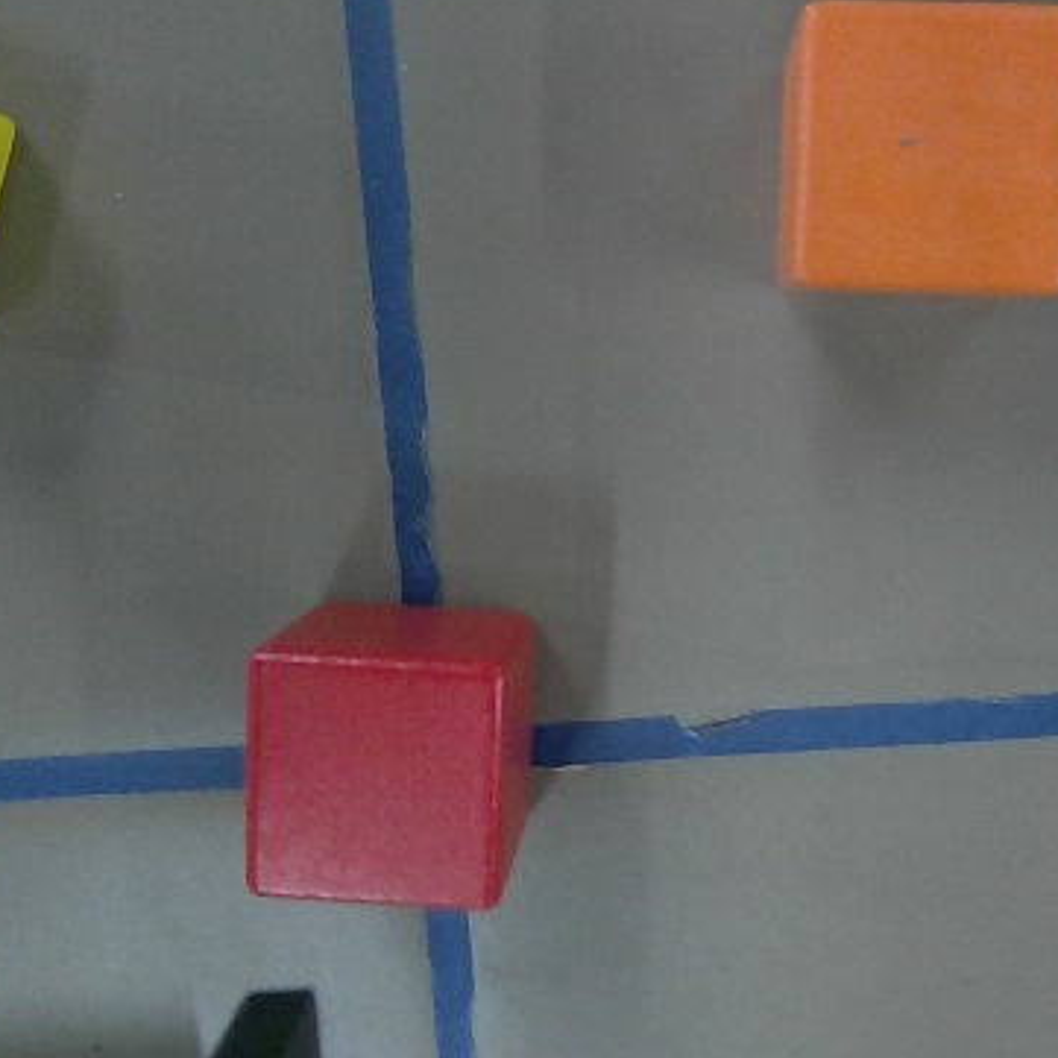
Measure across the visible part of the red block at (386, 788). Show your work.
Real size: about 6.1 cm
Edge pixels: (381, 901), (396, 608)
Apparent size = sqrt((396 - 381)^2 + (901 - 608)^2) = 293 px
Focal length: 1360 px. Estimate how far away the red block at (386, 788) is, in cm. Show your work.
Distance from the camera = focal length * real size / apparent size = 1360 * 6.1 / 293 = 28.3 cm
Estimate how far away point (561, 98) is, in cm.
28.8
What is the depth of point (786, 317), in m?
0.292
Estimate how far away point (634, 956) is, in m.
0.314
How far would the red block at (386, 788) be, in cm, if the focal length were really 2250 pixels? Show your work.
Distance from the camera = focal length * real size / apparent size = 2250 * 6.1 / 293 = 46.8 cm
